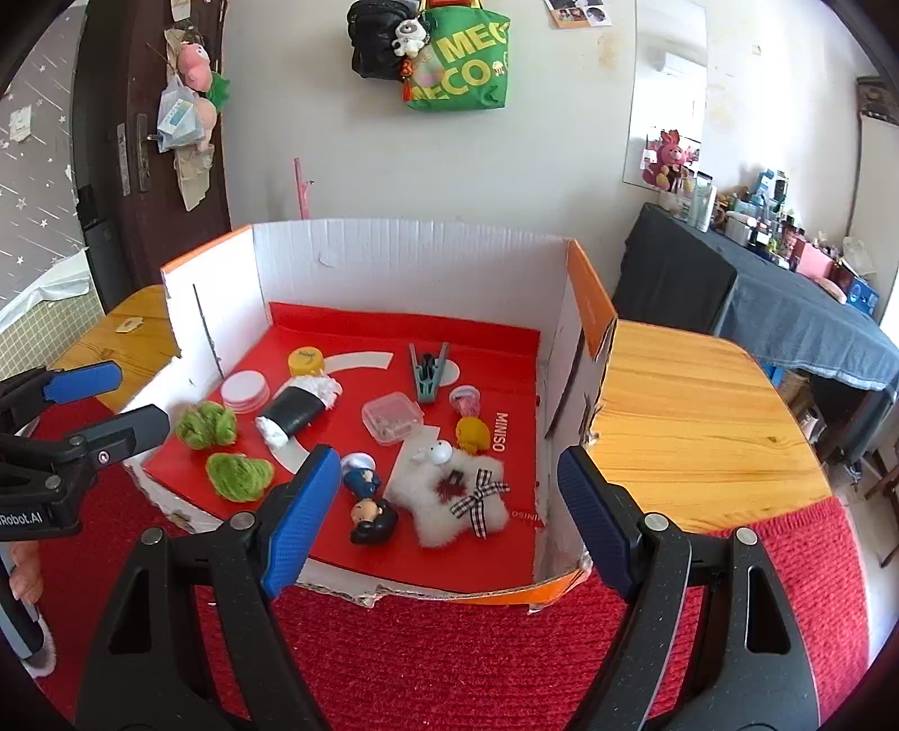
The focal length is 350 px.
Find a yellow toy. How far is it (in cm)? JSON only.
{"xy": [472, 435], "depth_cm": 19.9}
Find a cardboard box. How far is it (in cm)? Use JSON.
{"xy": [538, 283], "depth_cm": 24.7}
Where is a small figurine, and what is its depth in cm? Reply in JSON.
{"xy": [376, 519], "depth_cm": 14.9}
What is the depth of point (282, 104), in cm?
101.4
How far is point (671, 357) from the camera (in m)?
0.311
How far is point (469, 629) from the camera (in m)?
0.126
